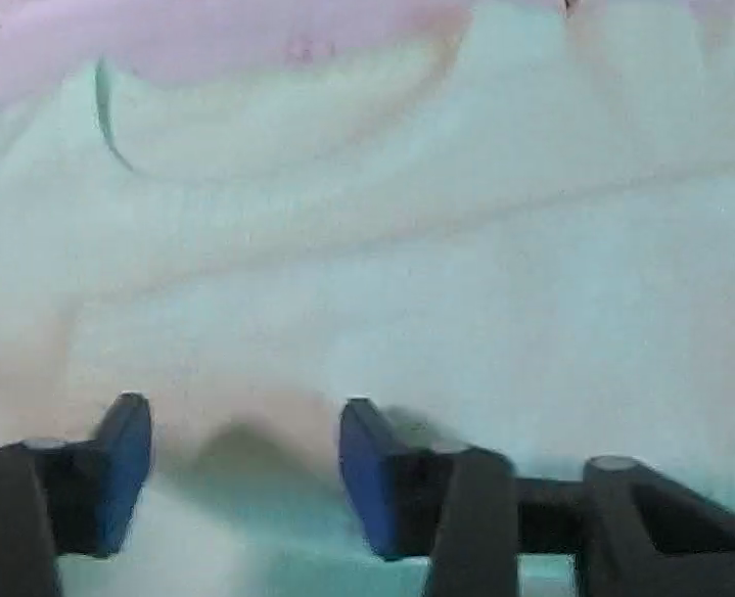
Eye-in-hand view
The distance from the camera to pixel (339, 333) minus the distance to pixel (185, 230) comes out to -3.3cm.
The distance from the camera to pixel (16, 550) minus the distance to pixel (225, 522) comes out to -10.0cm.
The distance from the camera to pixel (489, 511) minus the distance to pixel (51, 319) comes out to -13.0cm.
